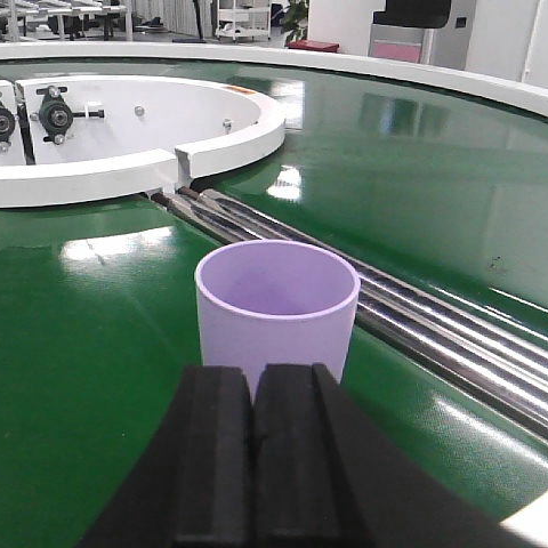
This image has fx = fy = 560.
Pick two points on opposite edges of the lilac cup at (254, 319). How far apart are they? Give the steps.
True size ≈ 7.1 cm
Opposite edges: (199, 324), (355, 312)
Size in the image = sqrt((355 - 199)^2 + (324 - 312)^2) = 156 px
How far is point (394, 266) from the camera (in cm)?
50.0
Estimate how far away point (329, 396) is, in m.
0.101
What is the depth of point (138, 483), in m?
0.081
